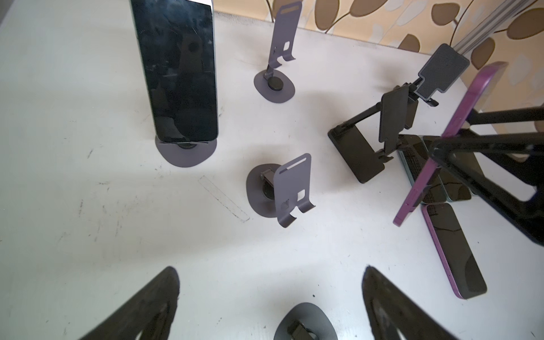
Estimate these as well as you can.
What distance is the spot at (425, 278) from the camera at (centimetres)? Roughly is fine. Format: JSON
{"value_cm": 31}

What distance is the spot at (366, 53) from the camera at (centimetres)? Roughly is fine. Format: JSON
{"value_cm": 54}

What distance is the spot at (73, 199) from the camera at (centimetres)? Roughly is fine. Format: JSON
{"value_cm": 23}

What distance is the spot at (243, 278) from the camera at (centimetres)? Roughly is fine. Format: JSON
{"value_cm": 24}

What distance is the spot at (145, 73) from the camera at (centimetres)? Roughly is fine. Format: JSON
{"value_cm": 19}

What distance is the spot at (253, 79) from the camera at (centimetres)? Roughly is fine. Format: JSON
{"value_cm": 38}

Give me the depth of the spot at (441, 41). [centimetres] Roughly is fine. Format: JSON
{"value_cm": 64}

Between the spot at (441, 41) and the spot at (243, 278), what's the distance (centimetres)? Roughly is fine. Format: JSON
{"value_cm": 91}

